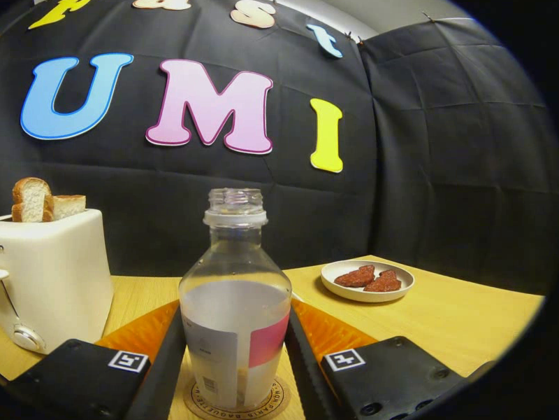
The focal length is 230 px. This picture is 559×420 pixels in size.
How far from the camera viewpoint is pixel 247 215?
0.351ft

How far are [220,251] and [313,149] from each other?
678 millimetres

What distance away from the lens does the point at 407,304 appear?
1.038 feet

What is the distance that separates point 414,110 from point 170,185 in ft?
3.611

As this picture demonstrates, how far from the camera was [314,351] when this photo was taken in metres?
0.084

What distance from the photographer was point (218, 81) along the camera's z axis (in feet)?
1.692

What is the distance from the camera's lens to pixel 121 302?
0.863ft

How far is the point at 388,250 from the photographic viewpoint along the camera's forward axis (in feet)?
3.153

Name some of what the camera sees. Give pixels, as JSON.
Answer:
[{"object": "round tan coaster", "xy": [198, 404]}, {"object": "wooden table", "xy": [457, 324]}, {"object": "white toaster", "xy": [45, 282]}]

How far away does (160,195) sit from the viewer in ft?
1.501

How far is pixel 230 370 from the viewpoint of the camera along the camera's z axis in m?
0.096

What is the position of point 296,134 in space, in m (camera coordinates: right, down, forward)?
(0.060, -0.268, 0.677)

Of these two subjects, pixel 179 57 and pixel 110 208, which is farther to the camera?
pixel 179 57

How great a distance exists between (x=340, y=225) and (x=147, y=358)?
817 millimetres

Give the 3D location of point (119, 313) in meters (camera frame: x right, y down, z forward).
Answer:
(-0.218, 0.173, 0.235)

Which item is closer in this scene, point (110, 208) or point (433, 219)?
point (110, 208)

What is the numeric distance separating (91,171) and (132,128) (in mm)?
145

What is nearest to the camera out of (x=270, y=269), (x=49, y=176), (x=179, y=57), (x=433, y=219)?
(x=270, y=269)
